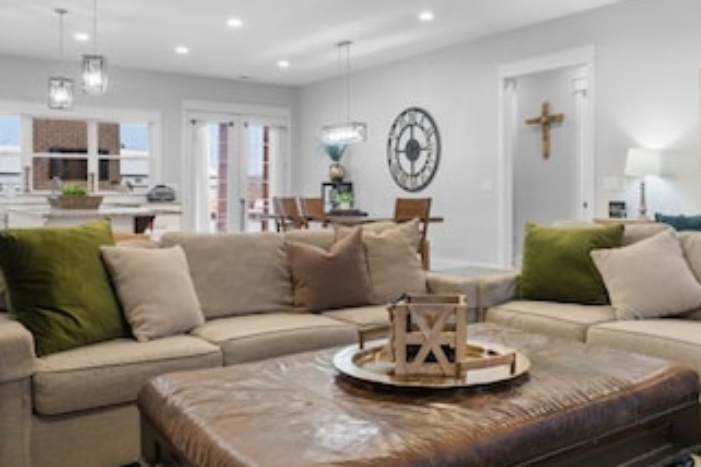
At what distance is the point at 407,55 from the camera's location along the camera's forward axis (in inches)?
328

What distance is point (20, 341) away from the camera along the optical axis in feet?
7.57

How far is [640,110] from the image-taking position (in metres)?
5.66

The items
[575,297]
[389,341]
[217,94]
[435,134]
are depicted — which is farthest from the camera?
[217,94]

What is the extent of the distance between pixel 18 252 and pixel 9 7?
15.9 feet

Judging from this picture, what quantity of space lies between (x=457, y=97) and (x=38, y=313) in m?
6.03

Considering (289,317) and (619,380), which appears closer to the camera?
(619,380)

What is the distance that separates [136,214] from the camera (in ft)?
16.9

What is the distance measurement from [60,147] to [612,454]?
9.00 metres

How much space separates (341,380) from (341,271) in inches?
58.7

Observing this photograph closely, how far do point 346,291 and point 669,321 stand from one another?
4.96 feet

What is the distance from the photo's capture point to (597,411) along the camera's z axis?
165 cm

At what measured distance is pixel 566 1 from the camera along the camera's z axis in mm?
5815

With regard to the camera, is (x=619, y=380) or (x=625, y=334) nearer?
(x=619, y=380)

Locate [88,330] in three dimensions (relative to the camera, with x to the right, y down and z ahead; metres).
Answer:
(-0.99, 0.36, 2.62)

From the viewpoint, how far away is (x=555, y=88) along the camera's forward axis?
745 cm

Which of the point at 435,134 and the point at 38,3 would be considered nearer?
the point at 38,3

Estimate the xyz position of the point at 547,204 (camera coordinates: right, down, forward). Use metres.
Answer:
(2.30, -0.35, 7.50)

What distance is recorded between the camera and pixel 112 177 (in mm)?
9575

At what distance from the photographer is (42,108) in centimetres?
892

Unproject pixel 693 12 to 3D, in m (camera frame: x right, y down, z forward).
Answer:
(2.88, -1.86, 5.21)

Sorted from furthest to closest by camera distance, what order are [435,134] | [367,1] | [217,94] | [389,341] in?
[217,94] > [435,134] > [367,1] > [389,341]

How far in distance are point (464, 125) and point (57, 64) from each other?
18.1 feet
